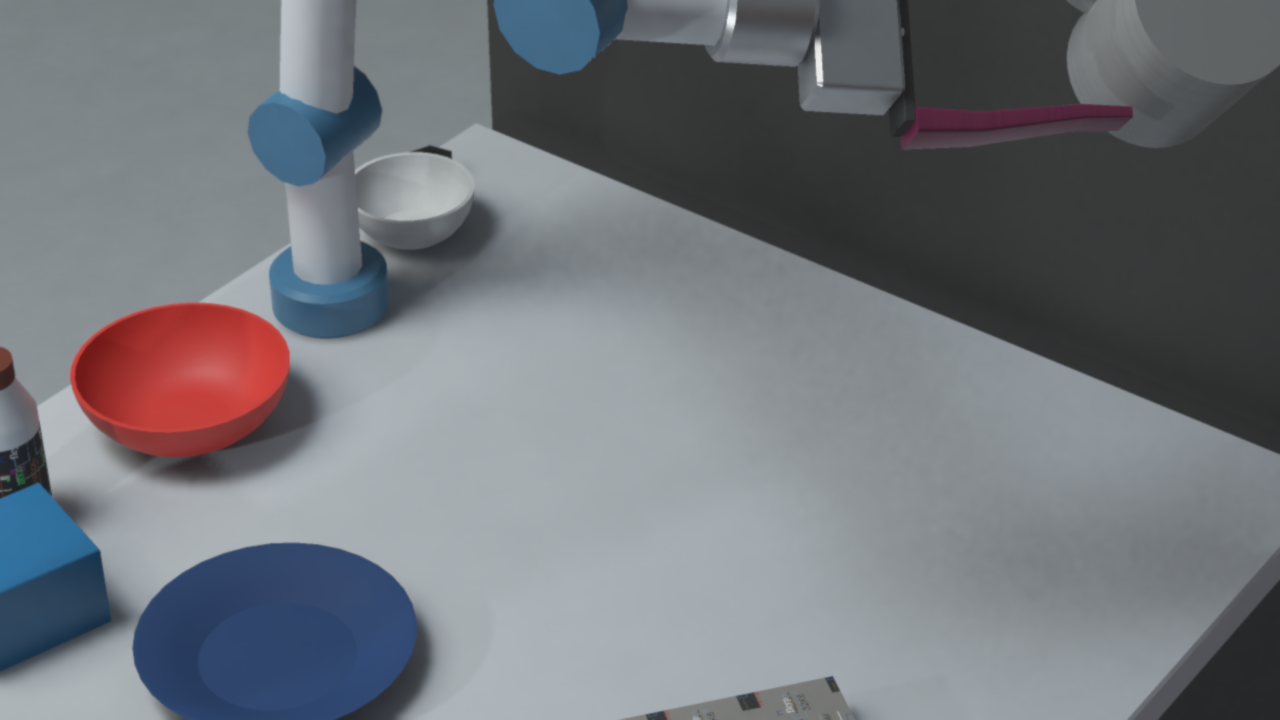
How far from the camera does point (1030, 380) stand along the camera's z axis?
1.762 meters

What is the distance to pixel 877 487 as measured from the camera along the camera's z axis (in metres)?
1.674

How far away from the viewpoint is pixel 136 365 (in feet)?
5.736

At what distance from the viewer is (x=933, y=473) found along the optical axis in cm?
168.5

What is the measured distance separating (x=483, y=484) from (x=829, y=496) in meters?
0.214

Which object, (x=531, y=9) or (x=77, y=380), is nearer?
(x=531, y=9)

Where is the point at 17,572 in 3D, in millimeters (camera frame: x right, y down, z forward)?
(-351, 120, 1526)

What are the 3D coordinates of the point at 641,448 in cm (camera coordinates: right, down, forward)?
(0.1, 5.6, 170.6)

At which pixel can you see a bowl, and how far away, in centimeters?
(412, 199), 192.1 centimeters

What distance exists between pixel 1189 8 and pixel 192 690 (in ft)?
2.156

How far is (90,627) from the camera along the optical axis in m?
1.567

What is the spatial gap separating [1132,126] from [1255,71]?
80 millimetres

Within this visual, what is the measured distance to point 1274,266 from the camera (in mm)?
1672

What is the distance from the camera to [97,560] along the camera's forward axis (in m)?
1.545

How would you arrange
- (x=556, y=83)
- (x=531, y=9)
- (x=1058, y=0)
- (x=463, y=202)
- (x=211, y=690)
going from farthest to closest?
(x=556, y=83) → (x=463, y=202) → (x=1058, y=0) → (x=211, y=690) → (x=531, y=9)

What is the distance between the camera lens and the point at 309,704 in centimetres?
151.2

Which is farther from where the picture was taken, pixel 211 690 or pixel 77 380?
pixel 77 380

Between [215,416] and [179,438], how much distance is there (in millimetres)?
77
